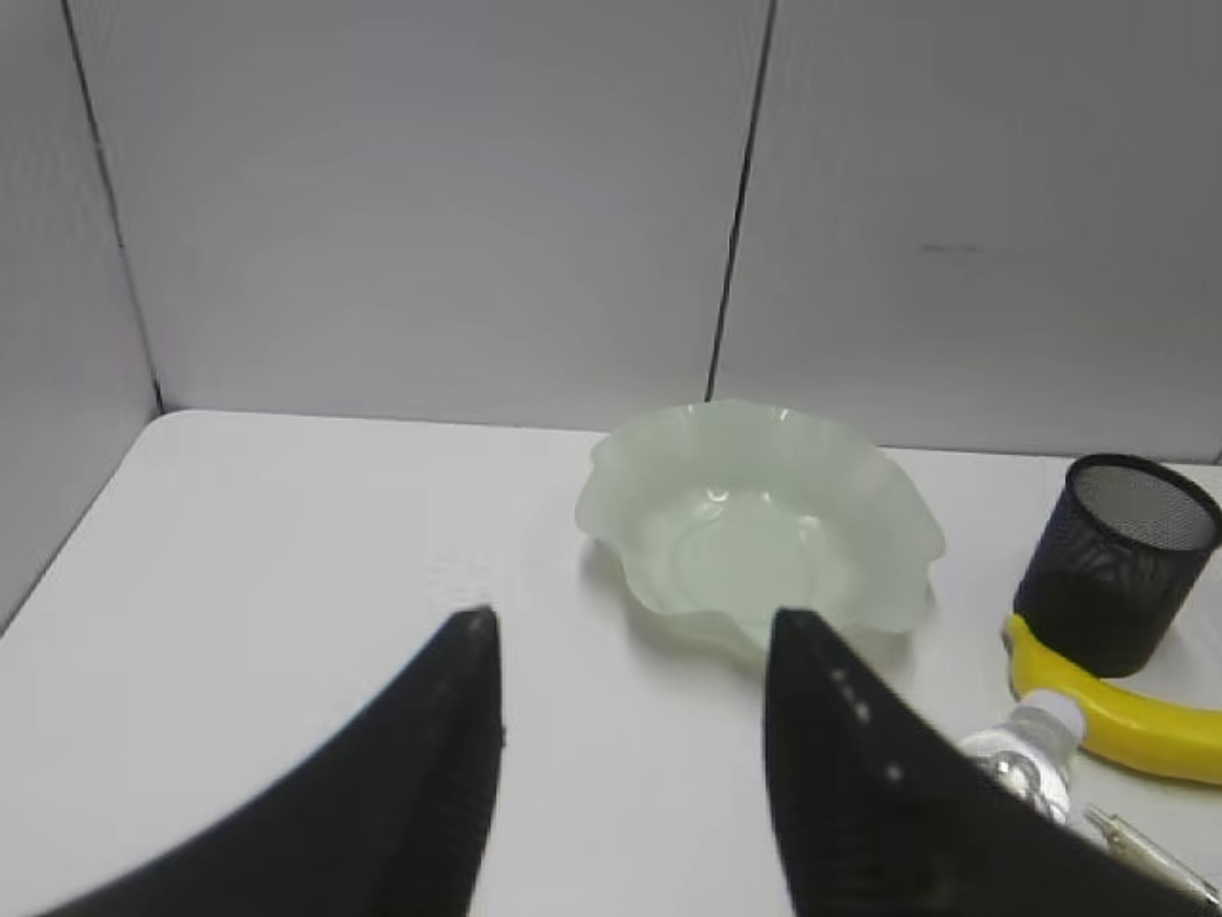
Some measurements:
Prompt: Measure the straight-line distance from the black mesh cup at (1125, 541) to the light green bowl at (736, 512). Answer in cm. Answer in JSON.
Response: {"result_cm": 23.4}

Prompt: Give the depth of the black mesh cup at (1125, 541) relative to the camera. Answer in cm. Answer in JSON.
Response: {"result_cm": 49.8}

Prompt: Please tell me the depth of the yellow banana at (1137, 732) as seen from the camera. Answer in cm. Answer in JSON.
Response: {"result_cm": 48.0}

